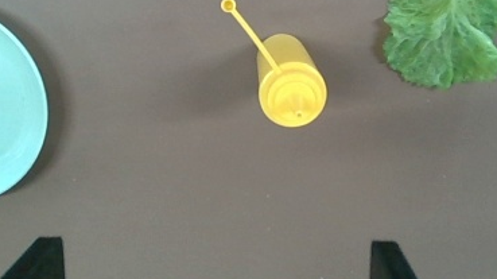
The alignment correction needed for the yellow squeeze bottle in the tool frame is 3.8 cm to the right and 1.6 cm up.
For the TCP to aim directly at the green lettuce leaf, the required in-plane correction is 18.6 cm to the right and 6.2 cm up.
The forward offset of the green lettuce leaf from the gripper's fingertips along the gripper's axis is 32.1 cm.
